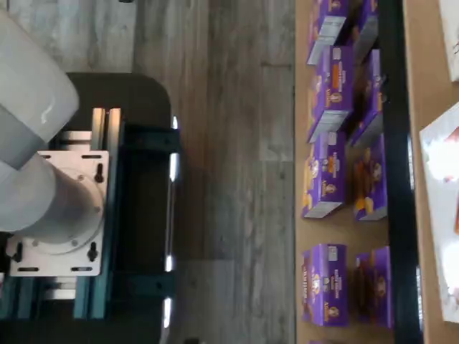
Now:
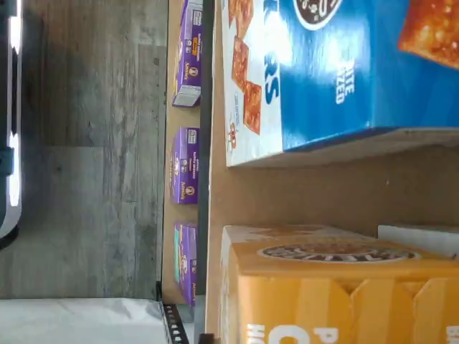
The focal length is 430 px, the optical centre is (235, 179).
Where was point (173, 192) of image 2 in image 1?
[310, 311]
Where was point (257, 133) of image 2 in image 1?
out of view
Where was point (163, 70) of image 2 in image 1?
[289, 183]
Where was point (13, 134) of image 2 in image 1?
[168, 257]
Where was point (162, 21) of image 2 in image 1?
[287, 139]
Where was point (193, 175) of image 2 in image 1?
[337, 294]
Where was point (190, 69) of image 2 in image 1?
[327, 186]
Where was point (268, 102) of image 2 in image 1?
out of view
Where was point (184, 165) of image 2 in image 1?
[326, 284]
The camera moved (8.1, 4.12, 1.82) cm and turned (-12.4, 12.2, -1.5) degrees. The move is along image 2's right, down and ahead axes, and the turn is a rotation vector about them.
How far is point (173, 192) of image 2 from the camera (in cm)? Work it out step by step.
Match in image 1: (310, 311)
Lens distortion: small
Without the rotation = (310, 311) rotated by (12.4, -12.2, 1.5) degrees = (214, 213)
Shift in x = 214 - 173 = 41 px
Pixels from centre = 214 - 235 = -21 px
Depth = (focal length · move right - pixels from centre · move ahead) / shift = (430 · 8.1 - (-21) · 1.82) / 41 = (3483 - (-38.22)) / 41 = 3521.22 / 41 = 85.9 cm
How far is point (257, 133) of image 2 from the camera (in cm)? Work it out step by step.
Match in image 1: out of view, so can't triangulate
Estimated depth ≈ 23.7 cm
